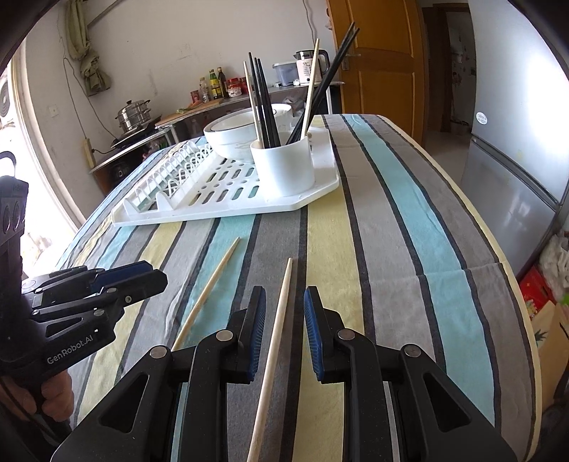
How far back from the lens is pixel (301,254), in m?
Roughly 0.199 metres

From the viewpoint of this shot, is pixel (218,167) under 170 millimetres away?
No

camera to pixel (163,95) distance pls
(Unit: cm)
Roughly 126.6 centimetres

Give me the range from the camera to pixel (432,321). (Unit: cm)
Roughly 12.8 centimetres

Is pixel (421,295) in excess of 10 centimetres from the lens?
Yes

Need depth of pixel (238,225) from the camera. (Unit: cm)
Roughly 24.4 centimetres

